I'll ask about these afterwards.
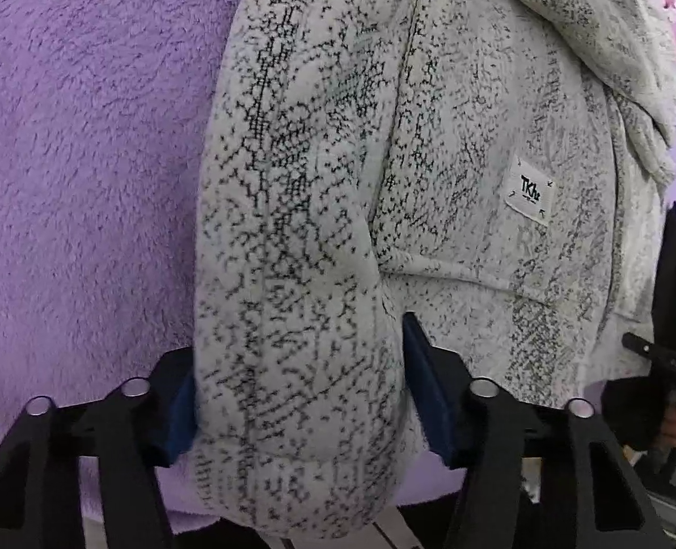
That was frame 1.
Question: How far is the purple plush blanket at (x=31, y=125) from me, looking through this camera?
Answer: I'd estimate 6.5 cm.

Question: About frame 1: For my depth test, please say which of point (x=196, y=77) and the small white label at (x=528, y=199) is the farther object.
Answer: The small white label at (x=528, y=199) is further away.

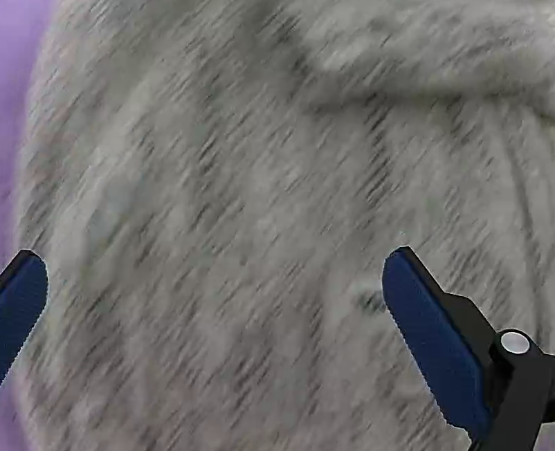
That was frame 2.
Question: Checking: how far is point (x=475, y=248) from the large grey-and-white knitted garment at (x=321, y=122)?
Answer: That's roughly 12.0 cm.

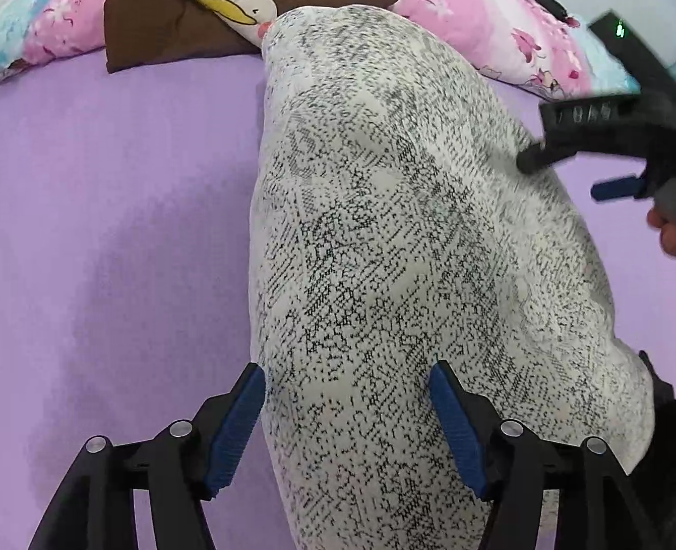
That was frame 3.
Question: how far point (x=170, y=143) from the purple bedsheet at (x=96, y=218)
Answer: About 11.6 cm.

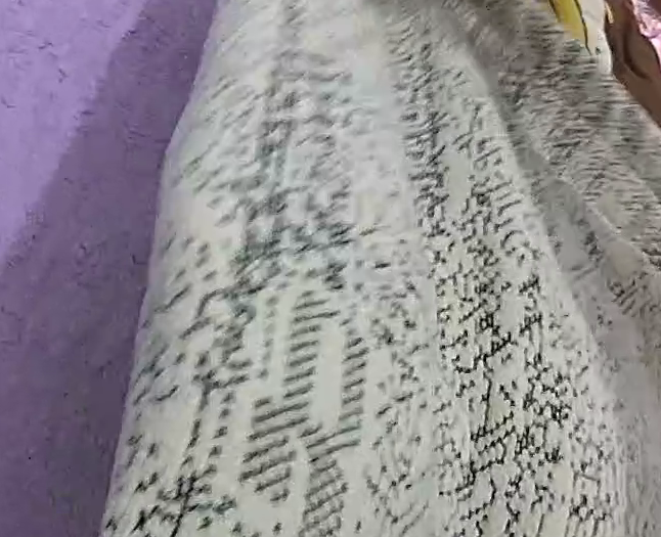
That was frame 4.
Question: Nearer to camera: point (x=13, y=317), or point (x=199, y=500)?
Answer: Point (x=199, y=500) is nearer.

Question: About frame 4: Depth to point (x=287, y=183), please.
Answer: Estimated at 12.0 cm.

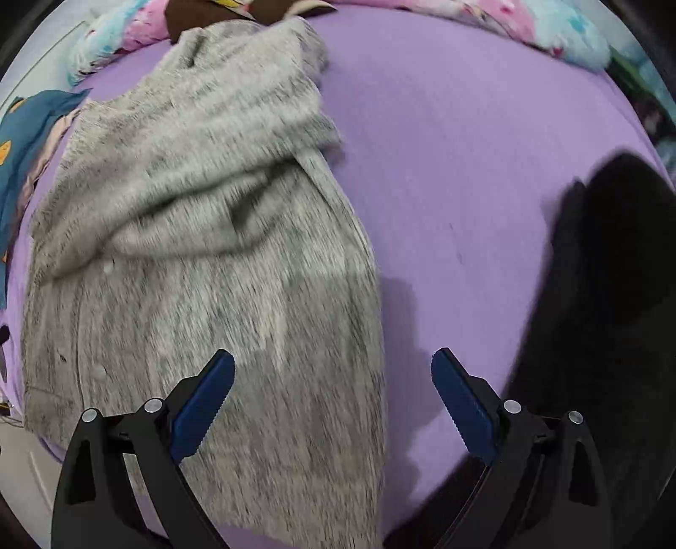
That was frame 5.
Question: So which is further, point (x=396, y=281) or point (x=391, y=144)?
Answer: The more distant is point (x=391, y=144).

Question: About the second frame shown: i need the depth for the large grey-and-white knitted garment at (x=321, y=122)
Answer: That's 19.3 cm.

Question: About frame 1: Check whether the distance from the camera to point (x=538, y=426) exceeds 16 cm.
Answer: No.

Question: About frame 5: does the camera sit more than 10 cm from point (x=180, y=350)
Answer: Yes.

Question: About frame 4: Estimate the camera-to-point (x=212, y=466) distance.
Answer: Its depth is about 8.4 cm.

